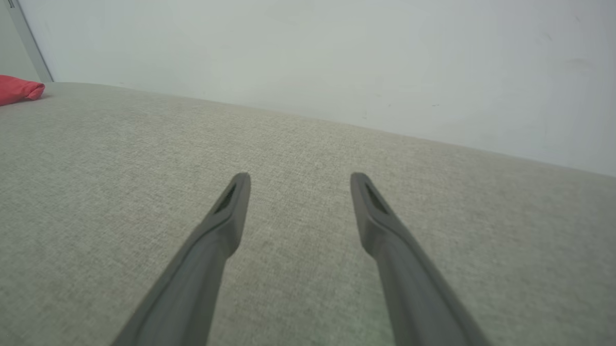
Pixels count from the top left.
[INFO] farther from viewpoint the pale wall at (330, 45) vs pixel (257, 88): Pixel (257, 88).
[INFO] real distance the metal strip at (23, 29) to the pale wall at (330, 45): 926 mm.
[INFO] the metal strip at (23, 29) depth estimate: 643 mm.
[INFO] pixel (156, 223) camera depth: 137 mm.
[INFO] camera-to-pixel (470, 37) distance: 356 mm.
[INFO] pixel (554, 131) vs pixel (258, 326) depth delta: 282 mm.
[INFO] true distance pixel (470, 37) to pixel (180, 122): 408 mm.
